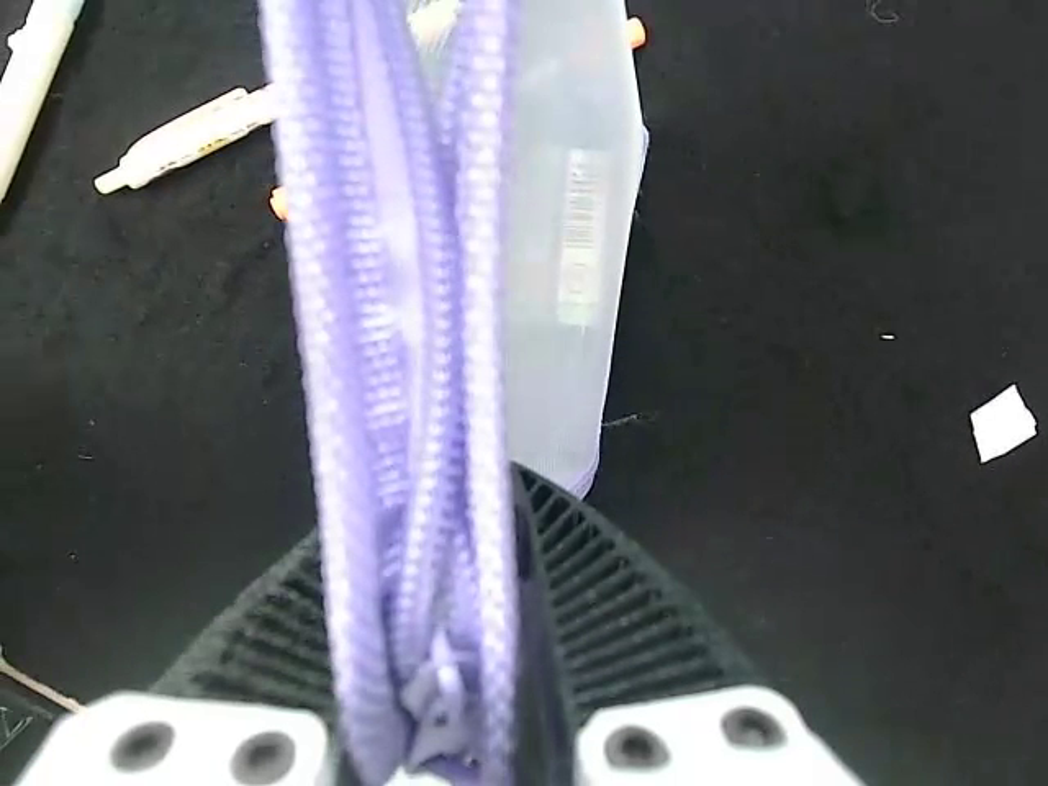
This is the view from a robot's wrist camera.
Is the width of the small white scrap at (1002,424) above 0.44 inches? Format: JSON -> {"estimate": true}
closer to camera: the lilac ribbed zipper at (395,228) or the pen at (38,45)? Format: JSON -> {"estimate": "lilac ribbed zipper"}
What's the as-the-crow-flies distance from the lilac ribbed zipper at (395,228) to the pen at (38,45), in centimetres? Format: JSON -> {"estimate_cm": 22}
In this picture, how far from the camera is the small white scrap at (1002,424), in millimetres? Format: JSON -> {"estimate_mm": 279}
